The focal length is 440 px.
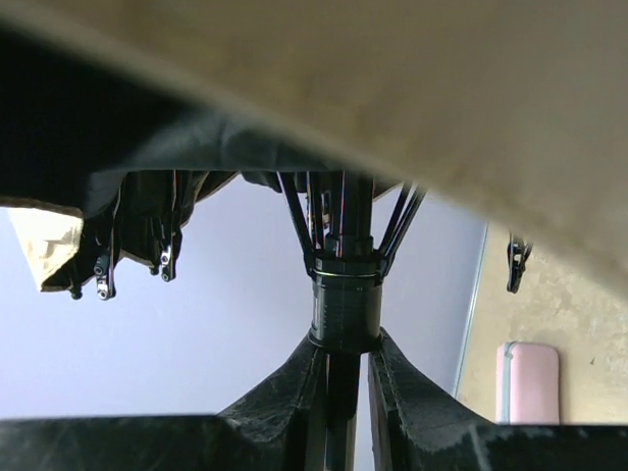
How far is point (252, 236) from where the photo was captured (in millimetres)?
786

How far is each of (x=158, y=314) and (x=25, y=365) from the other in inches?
8.00

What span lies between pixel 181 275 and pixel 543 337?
599mm

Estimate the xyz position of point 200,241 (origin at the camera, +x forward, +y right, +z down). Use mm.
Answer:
(766, -190, 10)

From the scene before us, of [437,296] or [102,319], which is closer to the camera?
[102,319]

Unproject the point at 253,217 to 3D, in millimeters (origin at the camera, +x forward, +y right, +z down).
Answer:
(785, -104, -31)

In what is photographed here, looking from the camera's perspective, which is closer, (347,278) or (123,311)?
(347,278)

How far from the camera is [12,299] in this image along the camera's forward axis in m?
0.70

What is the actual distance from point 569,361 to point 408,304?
12.94 inches

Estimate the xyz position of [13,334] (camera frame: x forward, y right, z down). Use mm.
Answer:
(707, -456, 152)

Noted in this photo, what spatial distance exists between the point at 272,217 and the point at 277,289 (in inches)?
5.05

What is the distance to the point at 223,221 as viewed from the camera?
77.3 centimetres

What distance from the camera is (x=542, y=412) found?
59.8 centimetres

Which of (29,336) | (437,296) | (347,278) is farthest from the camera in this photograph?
(437,296)

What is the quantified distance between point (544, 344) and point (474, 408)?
20.3 centimetres

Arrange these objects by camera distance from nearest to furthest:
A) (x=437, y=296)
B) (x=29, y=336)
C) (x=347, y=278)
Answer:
(x=347, y=278), (x=29, y=336), (x=437, y=296)

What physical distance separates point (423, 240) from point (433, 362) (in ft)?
0.85

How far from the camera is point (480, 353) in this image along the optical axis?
79.7cm

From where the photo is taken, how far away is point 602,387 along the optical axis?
55.7cm

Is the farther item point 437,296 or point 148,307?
point 437,296

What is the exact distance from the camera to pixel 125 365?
2.458 ft

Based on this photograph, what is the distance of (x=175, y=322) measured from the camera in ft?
2.51

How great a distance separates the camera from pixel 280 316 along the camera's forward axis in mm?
808
